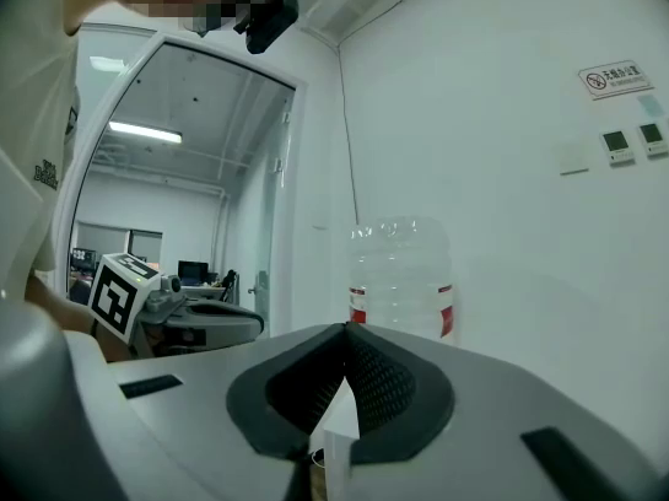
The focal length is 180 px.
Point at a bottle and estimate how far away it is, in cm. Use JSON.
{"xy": [402, 276], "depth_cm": 33.5}
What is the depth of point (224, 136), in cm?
268.5
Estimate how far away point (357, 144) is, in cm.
89.6
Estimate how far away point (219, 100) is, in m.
2.039
